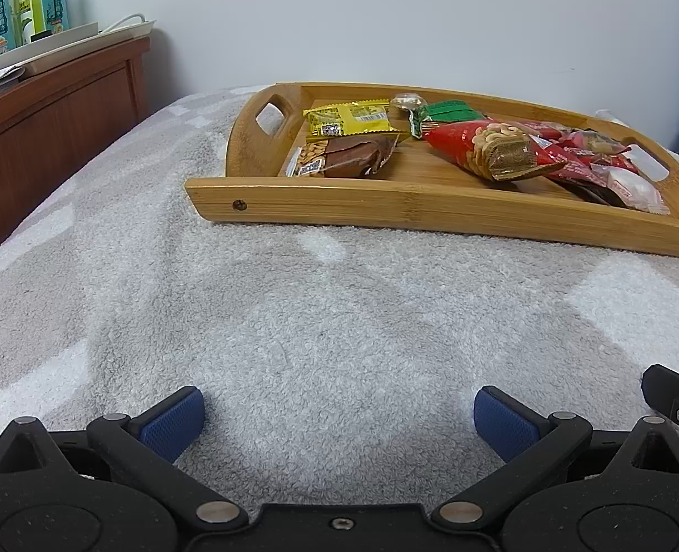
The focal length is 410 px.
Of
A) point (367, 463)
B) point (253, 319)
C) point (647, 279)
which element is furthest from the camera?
point (647, 279)

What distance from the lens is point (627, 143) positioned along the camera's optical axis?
0.33 m

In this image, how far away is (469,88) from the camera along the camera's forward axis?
60.1cm

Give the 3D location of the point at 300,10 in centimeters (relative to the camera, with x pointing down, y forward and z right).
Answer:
(-40.9, 54.5, -6.0)

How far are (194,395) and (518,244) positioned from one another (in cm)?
18.5

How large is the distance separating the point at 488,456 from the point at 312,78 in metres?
0.62

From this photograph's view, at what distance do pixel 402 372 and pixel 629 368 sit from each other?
11.1 cm

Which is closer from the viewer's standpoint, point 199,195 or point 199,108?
point 199,195

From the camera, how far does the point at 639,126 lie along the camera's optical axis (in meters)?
0.58

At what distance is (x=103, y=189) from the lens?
0.989 ft

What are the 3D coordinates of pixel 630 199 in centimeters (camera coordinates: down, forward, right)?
(-5.6, 23.7, 20.5)

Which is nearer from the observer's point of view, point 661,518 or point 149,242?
point 661,518

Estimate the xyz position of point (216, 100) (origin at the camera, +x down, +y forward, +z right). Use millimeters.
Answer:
(-235, 504, -164)

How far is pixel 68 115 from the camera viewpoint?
1.256ft

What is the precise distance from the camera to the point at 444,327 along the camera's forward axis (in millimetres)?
176

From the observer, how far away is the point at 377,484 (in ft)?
0.41

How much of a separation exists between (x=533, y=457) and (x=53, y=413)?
18.0 cm

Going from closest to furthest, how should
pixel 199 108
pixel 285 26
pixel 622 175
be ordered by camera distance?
pixel 622 175
pixel 199 108
pixel 285 26

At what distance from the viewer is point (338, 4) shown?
0.54 meters

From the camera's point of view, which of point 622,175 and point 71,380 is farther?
point 622,175

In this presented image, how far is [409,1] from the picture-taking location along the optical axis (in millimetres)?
524

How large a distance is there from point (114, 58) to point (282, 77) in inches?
10.73

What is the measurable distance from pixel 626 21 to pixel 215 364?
77.0cm
